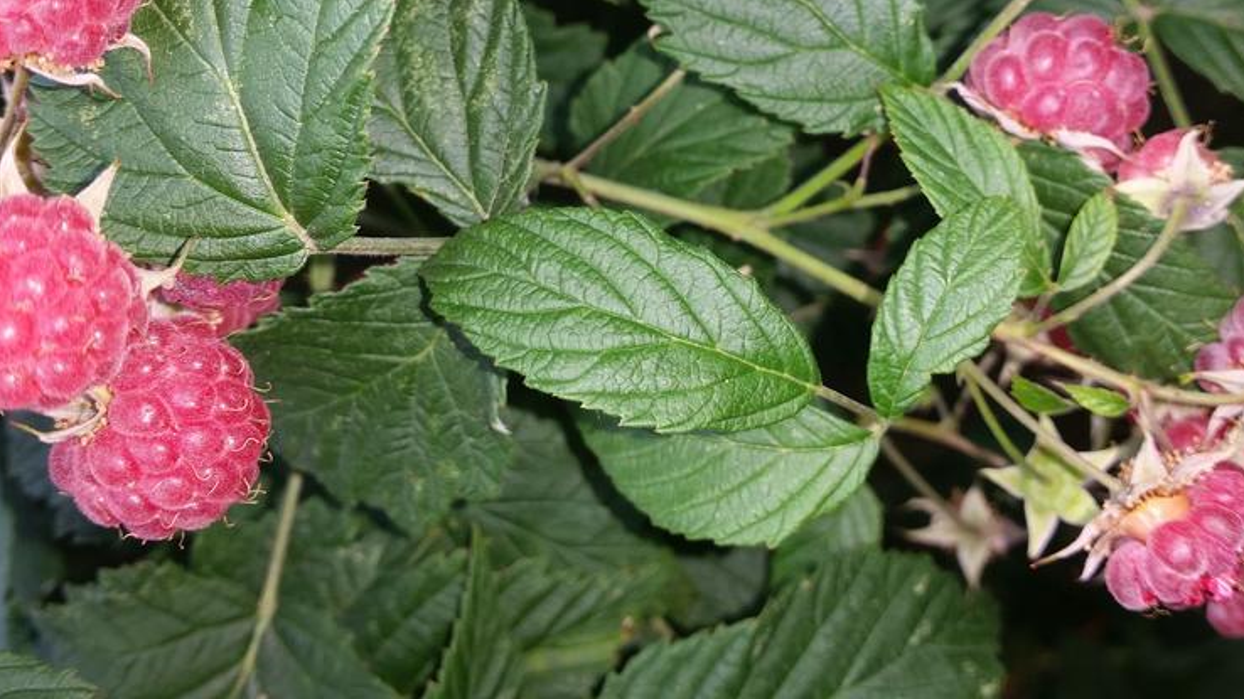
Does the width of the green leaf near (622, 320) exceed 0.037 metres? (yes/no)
no
